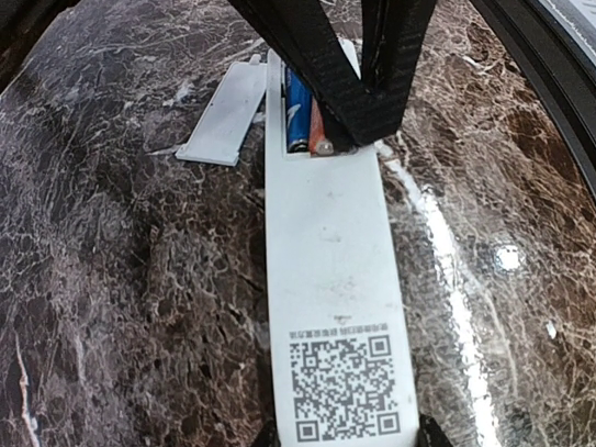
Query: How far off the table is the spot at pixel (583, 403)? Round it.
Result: 0 centimetres
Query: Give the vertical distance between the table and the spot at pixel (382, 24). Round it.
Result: 5 centimetres
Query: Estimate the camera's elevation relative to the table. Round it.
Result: 11 centimetres
